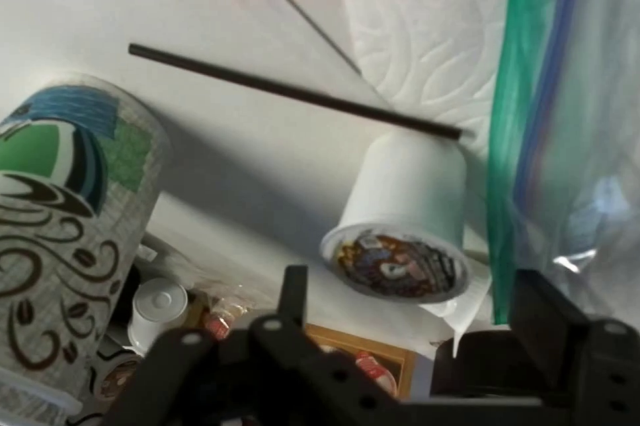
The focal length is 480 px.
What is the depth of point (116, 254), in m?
0.180
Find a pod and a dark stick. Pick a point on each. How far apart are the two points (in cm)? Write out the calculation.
Pod: at (412, 178), depth ≈ 15.3 cm
Dark stick: at (296, 93), depth ≈ 16.8 cm
Offset in the image plane ≈ 4.9 cm
Depth offset = 16.8 - 15.3 = 1.5 cm
Total distance = sqrt(offset in the image plane^2 + depth offset^2) = sqrt(4.9^2 + 1.5^2) = 5.1 cm
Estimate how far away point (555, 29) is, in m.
0.123
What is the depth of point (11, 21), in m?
0.178
